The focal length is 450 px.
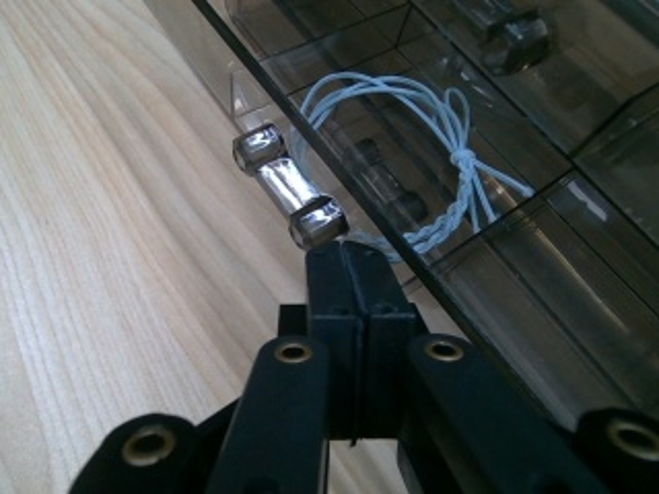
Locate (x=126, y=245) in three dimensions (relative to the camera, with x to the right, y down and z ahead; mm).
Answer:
(-70, 0, 151)

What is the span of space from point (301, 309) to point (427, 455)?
0.04 m

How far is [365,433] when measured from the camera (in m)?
0.08

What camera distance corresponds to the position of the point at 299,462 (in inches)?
1.95

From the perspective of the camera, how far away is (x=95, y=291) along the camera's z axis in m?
0.14

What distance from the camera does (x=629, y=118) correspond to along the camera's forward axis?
0.292 feet

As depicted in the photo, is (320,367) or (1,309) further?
(1,309)

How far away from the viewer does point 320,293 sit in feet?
0.27

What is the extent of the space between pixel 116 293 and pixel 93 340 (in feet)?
0.05

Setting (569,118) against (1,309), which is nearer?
(569,118)

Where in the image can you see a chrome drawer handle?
[285,190]

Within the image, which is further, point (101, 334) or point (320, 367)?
point (101, 334)

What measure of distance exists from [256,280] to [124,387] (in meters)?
0.05

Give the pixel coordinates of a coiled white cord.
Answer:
[464,159]

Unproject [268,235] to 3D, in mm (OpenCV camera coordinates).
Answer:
(-22, -4, 161)

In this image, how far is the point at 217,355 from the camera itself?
0.14m

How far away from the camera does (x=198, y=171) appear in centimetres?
16.8

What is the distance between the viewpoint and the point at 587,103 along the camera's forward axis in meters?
0.09

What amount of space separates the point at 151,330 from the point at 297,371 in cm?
9.2
